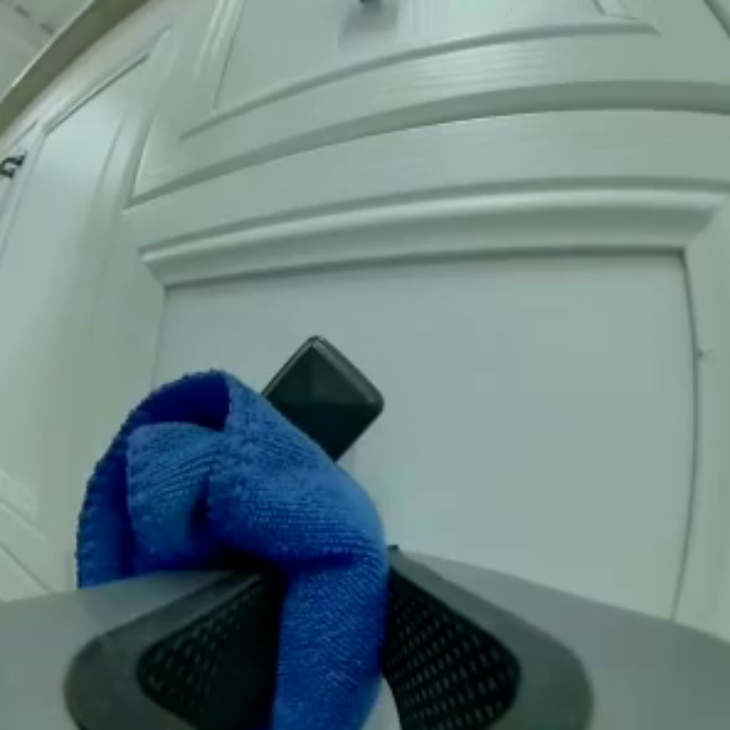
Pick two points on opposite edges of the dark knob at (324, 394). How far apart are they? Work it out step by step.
Real size: about 3.0 cm
Opposite edges: (286, 361), (366, 431)
Apparent size = sqrt((366 - 286)^2 + (431 - 361)^2) = 106 px
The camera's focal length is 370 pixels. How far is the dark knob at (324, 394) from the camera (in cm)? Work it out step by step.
Depth = focal length * real size / apparent size = 370 * 3.0 / 106 = 10.5 cm
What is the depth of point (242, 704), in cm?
7.3
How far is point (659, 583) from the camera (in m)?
0.071
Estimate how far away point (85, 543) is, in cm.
8.8
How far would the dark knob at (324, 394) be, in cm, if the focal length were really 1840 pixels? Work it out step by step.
Depth = focal length * real size / apparent size = 1840 * 3.0 / 106 = 52.1 cm
